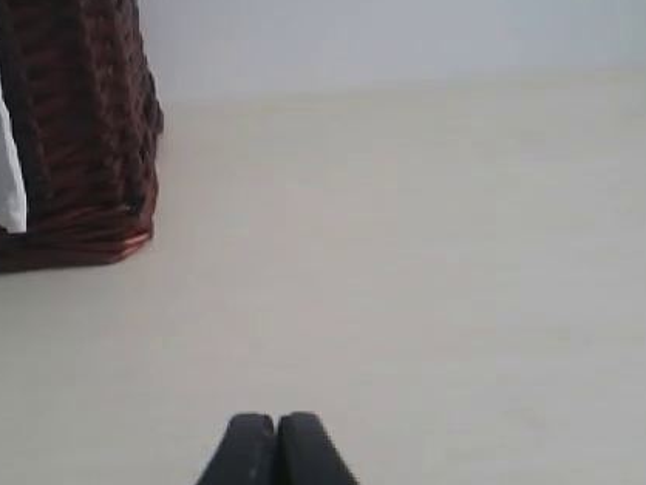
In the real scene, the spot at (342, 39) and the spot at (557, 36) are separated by 18.0cm, point to point.
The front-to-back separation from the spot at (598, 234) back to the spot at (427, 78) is 20.2cm.
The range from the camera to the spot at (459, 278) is 43.5cm.
